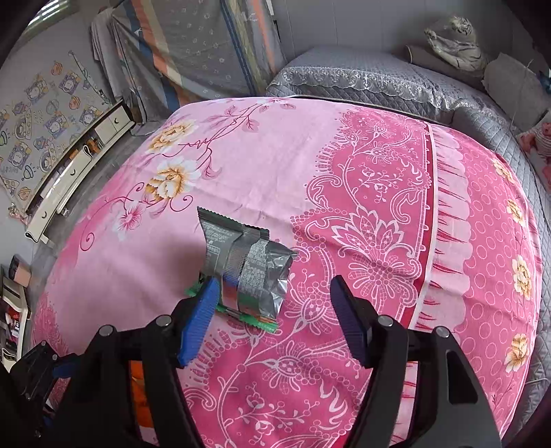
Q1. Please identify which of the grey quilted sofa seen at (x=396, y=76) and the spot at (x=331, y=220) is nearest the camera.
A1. spot at (x=331, y=220)

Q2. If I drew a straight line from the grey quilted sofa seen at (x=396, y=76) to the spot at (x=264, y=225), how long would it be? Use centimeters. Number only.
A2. 111.0

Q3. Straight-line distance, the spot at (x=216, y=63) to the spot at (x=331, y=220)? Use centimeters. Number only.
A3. 178.9

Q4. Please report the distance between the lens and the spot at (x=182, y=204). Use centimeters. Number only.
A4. 22.9

